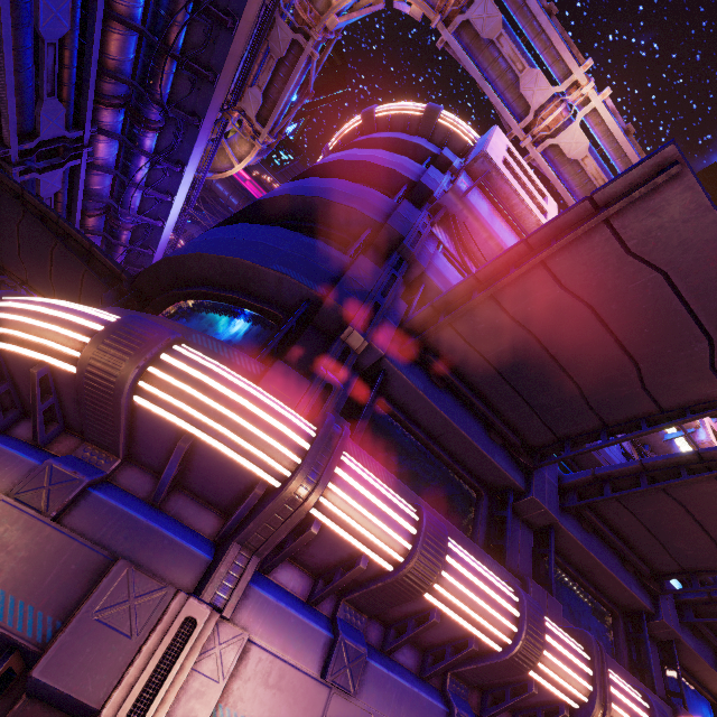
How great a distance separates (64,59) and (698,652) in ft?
71.4

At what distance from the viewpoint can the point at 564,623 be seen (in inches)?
242

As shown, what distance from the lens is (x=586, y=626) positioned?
7.68 metres

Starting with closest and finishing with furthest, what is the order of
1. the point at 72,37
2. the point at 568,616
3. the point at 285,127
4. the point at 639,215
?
the point at 639,215, the point at 568,616, the point at 72,37, the point at 285,127

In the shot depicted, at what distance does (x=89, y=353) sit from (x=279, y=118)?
17.5 metres

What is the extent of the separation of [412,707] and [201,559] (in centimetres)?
293

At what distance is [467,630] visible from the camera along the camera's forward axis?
413cm

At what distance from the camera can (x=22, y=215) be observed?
858 centimetres

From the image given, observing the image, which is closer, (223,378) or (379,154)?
(223,378)

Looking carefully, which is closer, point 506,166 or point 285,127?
point 506,166

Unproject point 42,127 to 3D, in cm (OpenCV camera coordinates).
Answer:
(-837, -612, 948)

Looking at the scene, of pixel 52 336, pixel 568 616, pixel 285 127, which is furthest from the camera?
pixel 285 127

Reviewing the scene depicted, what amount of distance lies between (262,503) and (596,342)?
529cm

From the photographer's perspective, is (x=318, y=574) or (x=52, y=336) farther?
(x=318, y=574)

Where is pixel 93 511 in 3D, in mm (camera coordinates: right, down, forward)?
(-2333, 1346, 3156)

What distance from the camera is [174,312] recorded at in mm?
6188

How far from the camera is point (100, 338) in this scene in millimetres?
3248

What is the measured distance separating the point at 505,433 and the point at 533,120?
12.3 meters

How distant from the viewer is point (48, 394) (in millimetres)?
3562

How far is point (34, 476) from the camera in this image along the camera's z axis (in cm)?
314

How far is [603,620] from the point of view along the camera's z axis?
816 centimetres

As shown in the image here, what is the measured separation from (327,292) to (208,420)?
3.14 m

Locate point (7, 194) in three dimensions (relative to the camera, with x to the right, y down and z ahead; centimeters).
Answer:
(-782, -366, 798)
